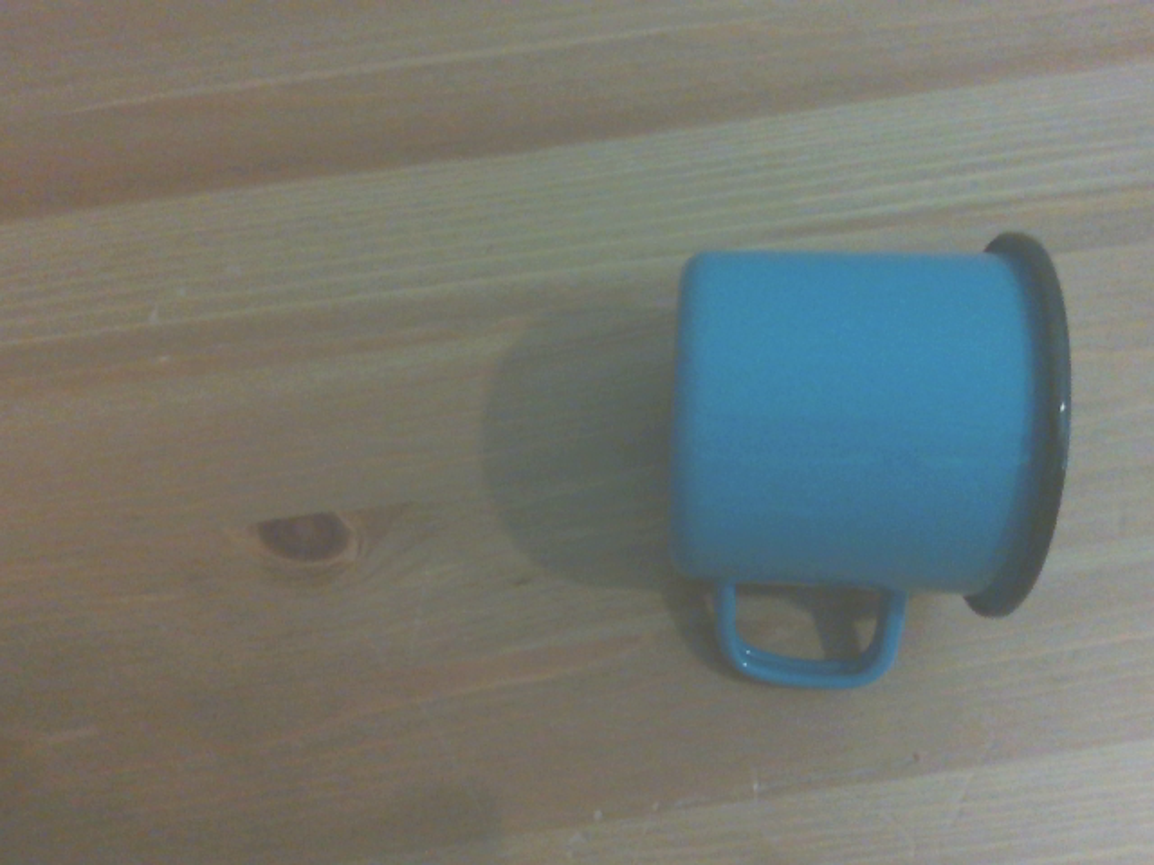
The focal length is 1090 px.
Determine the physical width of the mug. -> 0.082m, roughly.
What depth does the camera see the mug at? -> It's about 0.234m away.
